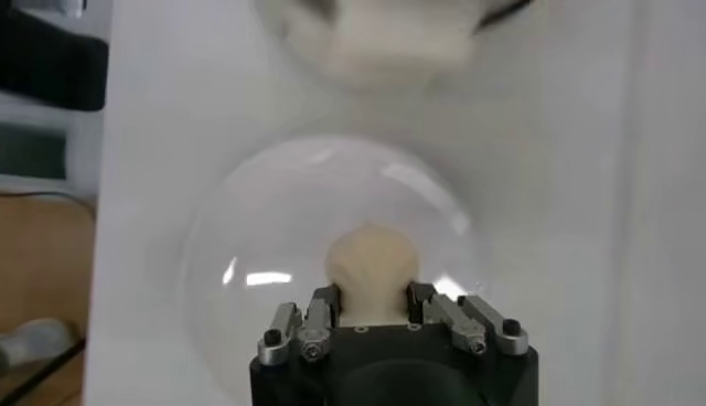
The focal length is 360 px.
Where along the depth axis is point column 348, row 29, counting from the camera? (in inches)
8.3 inches
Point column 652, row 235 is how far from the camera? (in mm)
452 millimetres
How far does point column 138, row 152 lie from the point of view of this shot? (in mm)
373 millimetres
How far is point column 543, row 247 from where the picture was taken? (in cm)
43.5 centimetres
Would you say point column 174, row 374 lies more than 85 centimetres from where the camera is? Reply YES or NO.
NO
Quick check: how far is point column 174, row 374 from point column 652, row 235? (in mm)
585 millimetres
